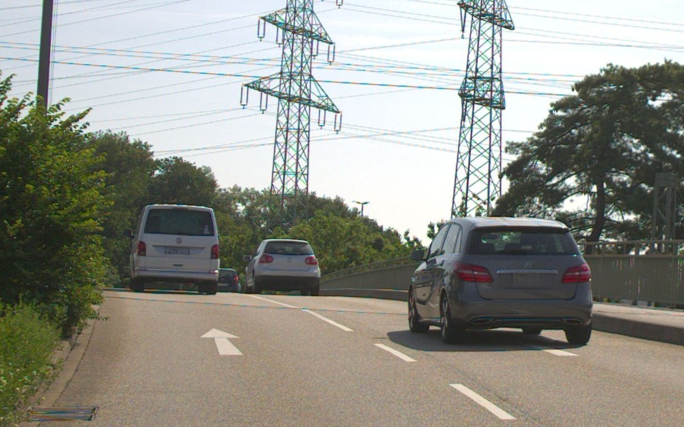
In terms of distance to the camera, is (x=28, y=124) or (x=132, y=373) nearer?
(x=132, y=373)

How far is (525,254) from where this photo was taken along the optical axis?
72.8 feet

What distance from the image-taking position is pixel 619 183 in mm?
64224

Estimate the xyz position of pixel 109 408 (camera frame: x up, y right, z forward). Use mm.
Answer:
(-1518, -1819, 15361)

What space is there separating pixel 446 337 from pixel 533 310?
3003 mm

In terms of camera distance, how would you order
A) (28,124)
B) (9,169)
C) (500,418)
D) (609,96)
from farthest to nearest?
(609,96), (28,124), (9,169), (500,418)

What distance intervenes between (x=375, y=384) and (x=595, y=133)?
161 feet

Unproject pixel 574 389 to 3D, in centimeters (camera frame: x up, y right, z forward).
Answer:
(-153, 204, 1707)

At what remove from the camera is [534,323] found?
2211cm

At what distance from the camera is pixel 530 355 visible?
21.6 metres

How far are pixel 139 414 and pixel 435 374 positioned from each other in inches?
171

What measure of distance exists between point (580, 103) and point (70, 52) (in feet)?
115

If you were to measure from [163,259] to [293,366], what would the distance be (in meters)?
22.9

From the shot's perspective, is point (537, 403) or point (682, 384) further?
point (682, 384)

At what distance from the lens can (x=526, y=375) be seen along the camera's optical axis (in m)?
18.6

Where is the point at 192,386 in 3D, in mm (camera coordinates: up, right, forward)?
(-1520, -1320, 17299)

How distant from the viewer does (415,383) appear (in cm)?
1760

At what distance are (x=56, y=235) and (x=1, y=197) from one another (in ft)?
2.46

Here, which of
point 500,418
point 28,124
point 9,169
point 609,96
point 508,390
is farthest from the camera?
point 609,96

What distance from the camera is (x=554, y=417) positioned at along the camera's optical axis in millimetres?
14747

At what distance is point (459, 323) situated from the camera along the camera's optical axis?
23.9m

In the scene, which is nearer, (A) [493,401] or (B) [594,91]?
(A) [493,401]

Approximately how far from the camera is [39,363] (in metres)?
13.5
